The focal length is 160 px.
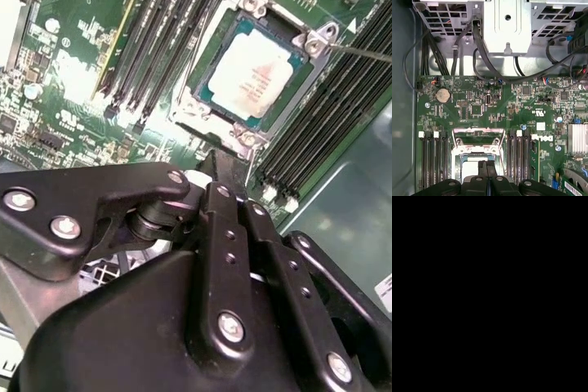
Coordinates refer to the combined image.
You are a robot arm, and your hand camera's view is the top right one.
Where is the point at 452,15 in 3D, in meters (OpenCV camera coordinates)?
(-0.045, -0.099, 0.191)

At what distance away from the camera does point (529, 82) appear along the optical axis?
0.820 ft

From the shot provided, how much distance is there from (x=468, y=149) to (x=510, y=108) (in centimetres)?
8.6

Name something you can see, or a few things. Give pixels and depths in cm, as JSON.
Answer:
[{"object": "motherboard", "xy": [510, 110], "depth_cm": 24.4}]

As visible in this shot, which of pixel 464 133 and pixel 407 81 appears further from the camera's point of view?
pixel 464 133

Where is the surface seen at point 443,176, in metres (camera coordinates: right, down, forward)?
(-0.068, 0.114, 0.229)

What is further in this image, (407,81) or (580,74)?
(580,74)

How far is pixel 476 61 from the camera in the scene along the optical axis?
0.26 m

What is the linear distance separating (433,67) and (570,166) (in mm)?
261

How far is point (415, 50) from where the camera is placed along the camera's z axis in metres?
0.23

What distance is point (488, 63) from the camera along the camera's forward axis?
0.18 metres

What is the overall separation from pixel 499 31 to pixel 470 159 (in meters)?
0.17

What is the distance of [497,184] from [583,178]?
14.7 cm

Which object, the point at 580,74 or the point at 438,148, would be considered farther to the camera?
the point at 580,74

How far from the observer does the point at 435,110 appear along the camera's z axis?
23.4 cm

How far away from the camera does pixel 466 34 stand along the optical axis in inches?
9.56

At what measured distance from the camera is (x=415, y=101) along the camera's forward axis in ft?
0.75

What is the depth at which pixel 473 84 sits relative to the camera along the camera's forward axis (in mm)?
242
